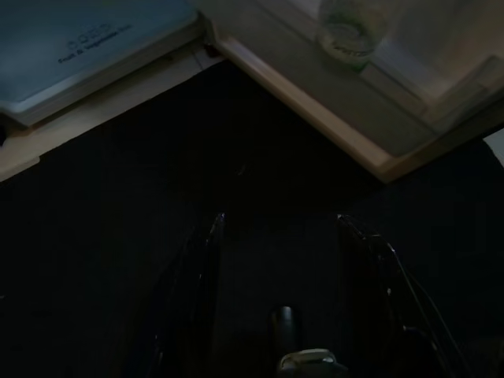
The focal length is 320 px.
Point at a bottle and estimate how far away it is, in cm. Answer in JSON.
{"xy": [361, 27], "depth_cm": 27.0}
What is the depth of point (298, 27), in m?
0.302
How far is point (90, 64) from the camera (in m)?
0.469
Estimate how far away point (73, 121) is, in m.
0.513
